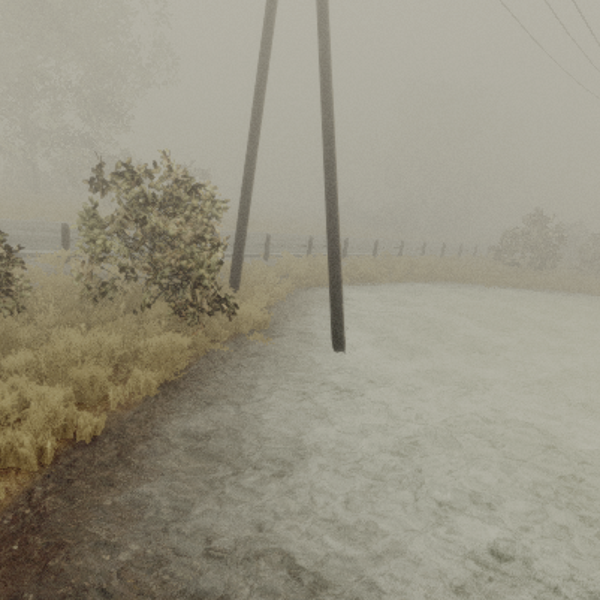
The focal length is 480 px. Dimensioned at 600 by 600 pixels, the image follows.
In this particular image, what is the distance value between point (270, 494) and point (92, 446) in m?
2.03

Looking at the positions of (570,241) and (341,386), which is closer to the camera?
(341,386)

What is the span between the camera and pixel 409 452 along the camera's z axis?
6158 mm

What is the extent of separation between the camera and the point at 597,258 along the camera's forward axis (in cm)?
3108

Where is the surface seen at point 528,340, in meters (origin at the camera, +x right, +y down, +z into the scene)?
(6.58, 1.21, 13.62)

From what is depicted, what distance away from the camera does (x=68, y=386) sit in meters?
5.92

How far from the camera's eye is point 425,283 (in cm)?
2087

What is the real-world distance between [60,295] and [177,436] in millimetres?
5586

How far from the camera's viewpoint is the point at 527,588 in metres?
4.04

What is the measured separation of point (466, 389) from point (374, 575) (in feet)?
18.3

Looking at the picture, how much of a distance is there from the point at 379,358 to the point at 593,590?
5.96 metres

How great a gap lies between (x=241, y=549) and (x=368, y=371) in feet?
17.6

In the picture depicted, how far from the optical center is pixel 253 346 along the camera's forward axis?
928 centimetres

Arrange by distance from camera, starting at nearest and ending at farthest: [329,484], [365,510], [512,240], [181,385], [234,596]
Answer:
[234,596] < [365,510] < [329,484] < [181,385] < [512,240]

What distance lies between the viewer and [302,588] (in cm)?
365

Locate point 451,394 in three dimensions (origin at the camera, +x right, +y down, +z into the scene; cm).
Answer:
(274, 173, 850)

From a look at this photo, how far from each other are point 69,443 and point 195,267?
3815 mm

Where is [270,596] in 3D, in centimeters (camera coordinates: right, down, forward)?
(-23, 230, 352)

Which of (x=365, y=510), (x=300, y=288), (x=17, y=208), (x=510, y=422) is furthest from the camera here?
(x=17, y=208)

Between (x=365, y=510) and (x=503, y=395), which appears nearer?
(x=365, y=510)

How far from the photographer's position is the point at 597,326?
1733 centimetres

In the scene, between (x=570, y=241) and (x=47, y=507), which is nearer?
(x=47, y=507)
